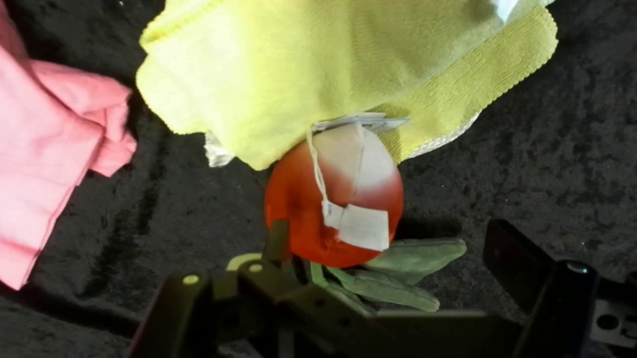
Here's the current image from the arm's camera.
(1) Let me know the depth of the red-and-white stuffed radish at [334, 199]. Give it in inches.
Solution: around 7.1 inches
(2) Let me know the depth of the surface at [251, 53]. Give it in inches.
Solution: around 5.8 inches
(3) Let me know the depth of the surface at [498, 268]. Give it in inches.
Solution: around 5.8 inches
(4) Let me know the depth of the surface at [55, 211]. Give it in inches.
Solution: around 10.7 inches
